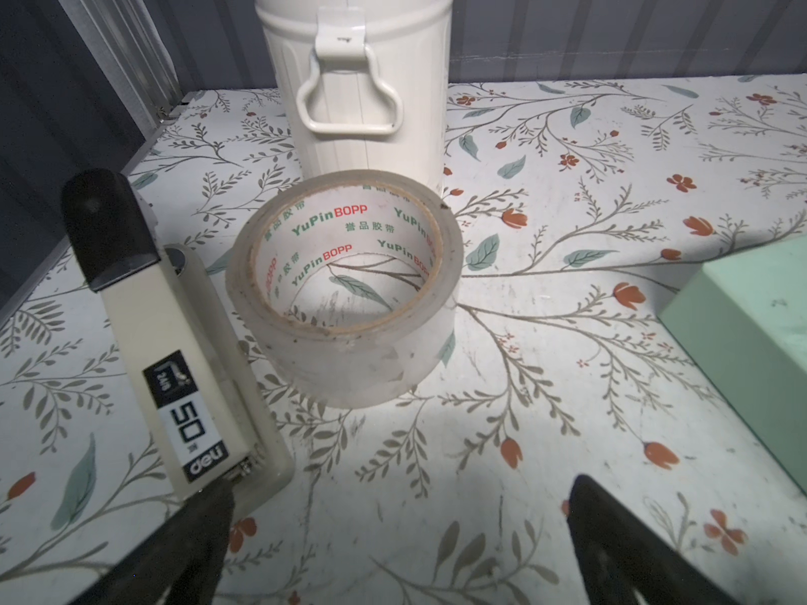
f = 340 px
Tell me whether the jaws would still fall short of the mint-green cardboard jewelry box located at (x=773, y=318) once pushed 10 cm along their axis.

Nope

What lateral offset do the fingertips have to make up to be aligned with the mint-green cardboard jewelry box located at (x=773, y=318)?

Right 0.139 m

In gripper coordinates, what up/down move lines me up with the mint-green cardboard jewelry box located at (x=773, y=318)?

Up 0.027 m

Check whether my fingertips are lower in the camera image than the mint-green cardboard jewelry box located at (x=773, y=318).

Yep

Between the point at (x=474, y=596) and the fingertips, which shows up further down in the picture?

The point at (x=474, y=596)

